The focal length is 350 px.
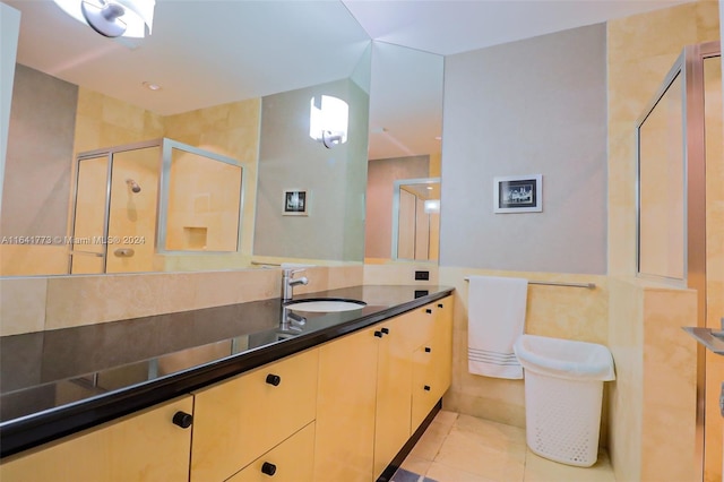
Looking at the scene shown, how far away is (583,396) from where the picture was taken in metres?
1.81

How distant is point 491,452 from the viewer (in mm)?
1949

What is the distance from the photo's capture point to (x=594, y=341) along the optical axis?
6.84 ft

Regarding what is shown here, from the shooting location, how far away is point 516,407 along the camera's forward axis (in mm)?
2260

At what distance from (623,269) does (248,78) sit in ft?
7.31

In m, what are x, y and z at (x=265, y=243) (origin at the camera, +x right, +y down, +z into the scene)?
(-0.44, 0.01, 1.58)

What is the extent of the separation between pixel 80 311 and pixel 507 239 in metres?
2.23

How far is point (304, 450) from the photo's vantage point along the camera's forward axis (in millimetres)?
1001

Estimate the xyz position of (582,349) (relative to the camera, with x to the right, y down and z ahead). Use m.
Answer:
(1.31, 0.64, 2.06)

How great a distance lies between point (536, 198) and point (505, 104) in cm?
69

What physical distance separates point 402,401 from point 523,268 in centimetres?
121

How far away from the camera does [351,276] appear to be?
225 cm

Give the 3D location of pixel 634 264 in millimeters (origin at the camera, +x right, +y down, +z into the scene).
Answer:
(1538, 131, 1960)

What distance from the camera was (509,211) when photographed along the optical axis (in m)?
2.31

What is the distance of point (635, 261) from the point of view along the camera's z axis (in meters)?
1.95

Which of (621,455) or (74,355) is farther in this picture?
(621,455)

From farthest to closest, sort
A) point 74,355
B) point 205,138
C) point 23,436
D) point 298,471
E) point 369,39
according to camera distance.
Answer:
point 369,39
point 205,138
point 298,471
point 74,355
point 23,436

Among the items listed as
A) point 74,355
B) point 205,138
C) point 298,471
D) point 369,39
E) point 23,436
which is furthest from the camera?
point 369,39

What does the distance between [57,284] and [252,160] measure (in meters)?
0.80

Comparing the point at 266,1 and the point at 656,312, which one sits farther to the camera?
the point at 266,1

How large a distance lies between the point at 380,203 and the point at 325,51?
3.36 ft

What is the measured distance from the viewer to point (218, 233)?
1334mm

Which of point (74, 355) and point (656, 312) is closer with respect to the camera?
point (74, 355)
